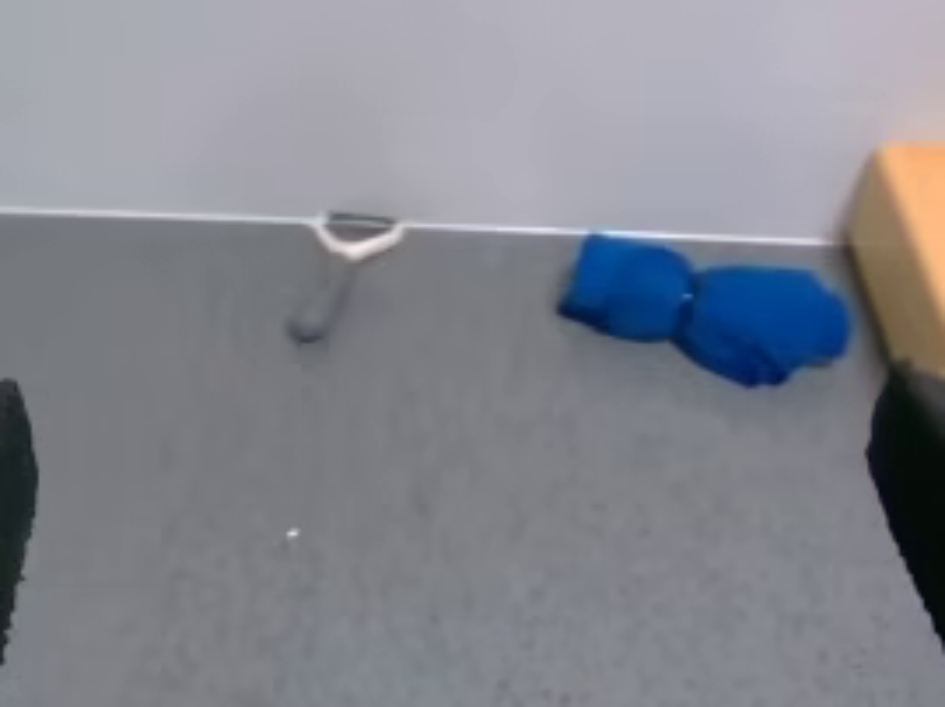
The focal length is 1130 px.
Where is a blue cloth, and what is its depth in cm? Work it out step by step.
Position in the image: (754, 320)
Edge pixels: (567, 290), (846, 340)
Apparent size = √((846 - 567)² + (340 - 290)²) = 283 px
Physical size ≈ 17.1 cm
Distance from the camera = focal length · physical size / apparent size = 1130 · 17.1 / 283 = 68.3 cm
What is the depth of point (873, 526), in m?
0.62
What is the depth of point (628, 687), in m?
0.55
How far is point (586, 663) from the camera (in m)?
0.56
